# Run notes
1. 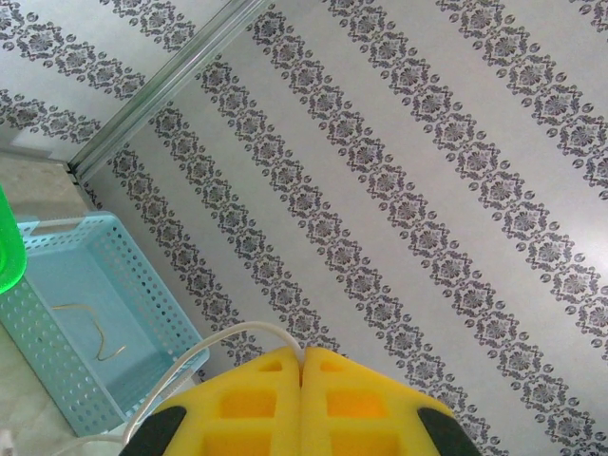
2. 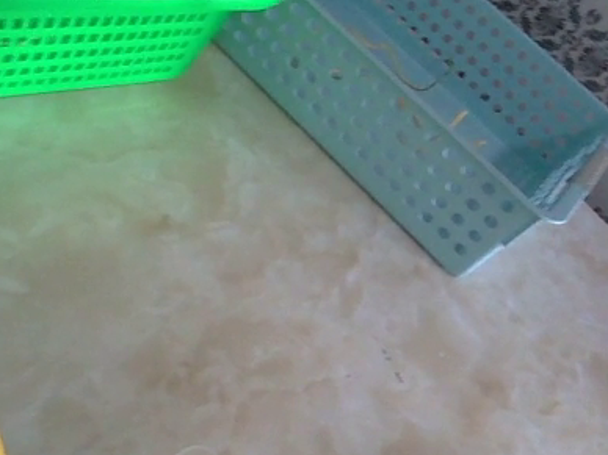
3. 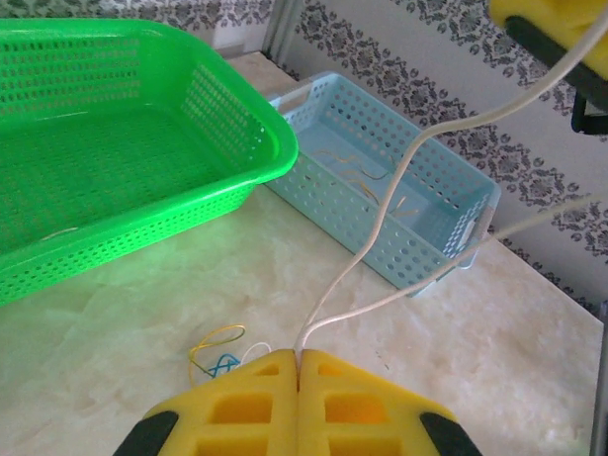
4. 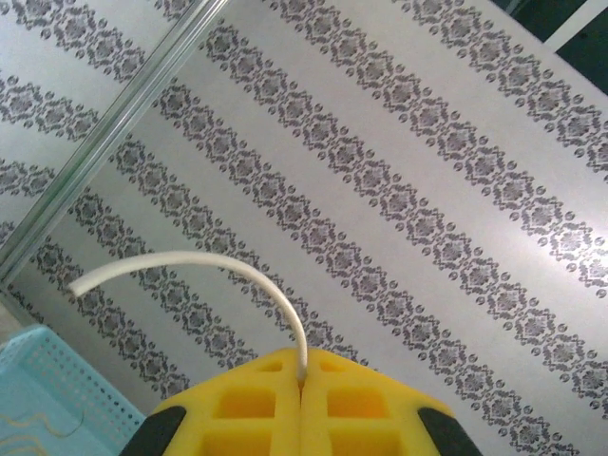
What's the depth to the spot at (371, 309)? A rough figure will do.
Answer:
about 641mm
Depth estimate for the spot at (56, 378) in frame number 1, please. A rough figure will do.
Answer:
about 440mm
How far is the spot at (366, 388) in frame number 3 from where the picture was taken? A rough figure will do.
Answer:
about 73mm
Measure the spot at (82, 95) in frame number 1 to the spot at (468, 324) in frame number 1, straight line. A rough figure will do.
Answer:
about 774mm
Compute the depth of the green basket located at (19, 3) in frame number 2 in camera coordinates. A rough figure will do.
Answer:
about 243mm
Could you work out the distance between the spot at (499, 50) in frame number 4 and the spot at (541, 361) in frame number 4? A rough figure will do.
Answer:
about 503mm
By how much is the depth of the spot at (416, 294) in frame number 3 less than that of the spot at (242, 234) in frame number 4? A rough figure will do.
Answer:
220mm
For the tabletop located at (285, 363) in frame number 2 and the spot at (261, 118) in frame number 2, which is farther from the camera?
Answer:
the spot at (261, 118) in frame number 2
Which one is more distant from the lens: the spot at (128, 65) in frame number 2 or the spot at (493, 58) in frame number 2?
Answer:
the spot at (493, 58) in frame number 2
